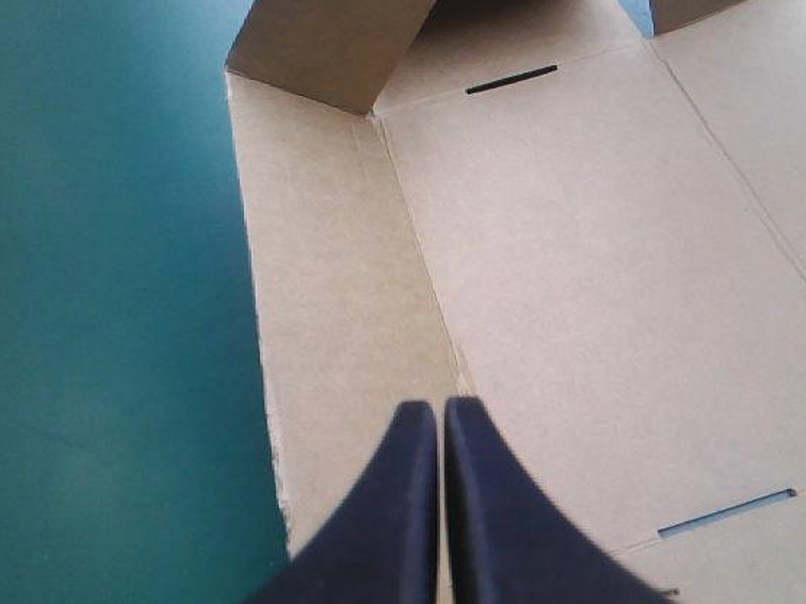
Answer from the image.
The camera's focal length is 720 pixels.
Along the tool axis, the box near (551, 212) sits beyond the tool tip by 264 millimetres.
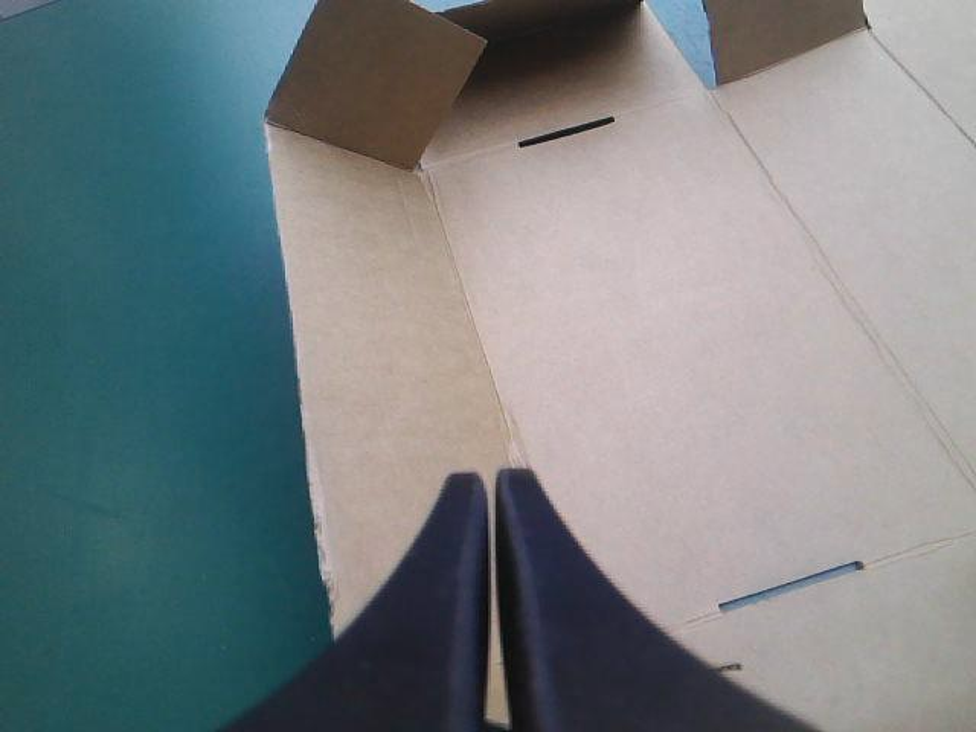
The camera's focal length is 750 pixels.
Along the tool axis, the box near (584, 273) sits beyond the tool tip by 267 millimetres.
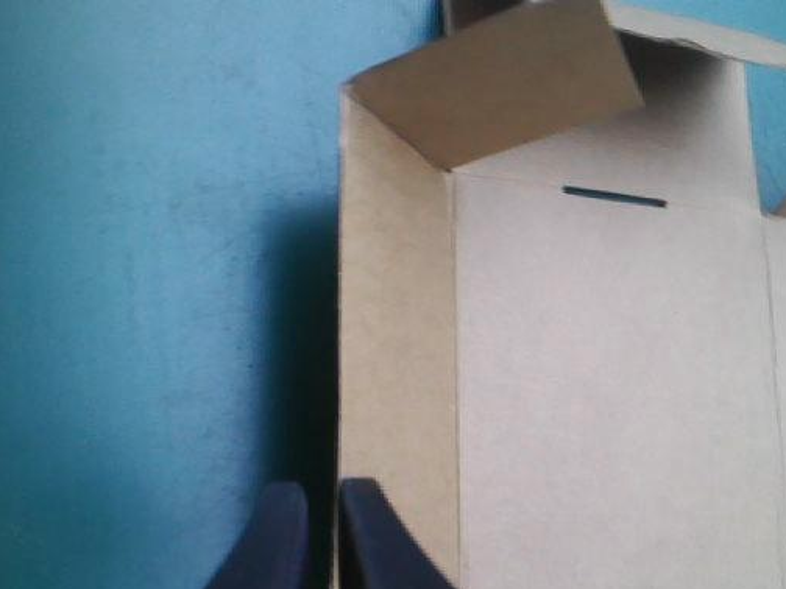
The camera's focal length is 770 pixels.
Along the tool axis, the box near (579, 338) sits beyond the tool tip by 243 millimetres.
